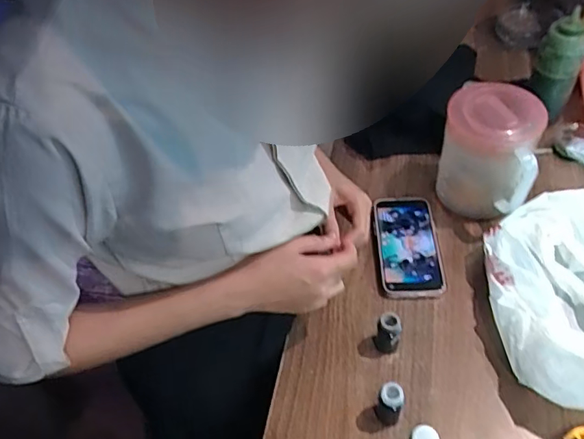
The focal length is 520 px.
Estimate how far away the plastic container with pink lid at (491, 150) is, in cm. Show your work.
Opposite edges: (491, 82), (491, 219)
Real size across the line of sight ≈ 18.5 cm
Apparent size = 219 - 82 = 137 px
Depth = focal length * real size / apparent size = 520 * 18.5 / 137 = 70.2 cm
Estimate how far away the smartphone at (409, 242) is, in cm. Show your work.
Opposite edges: (401, 198), (415, 298)
Real size across the line of sight ≈ 14.1 cm
Apparent size = sqrt((415 - 401)^2 + (298 - 198)^2) = 101 px
Depth = focal length * real size / apparent size = 520 * 14.1 / 101 = 72.6 cm
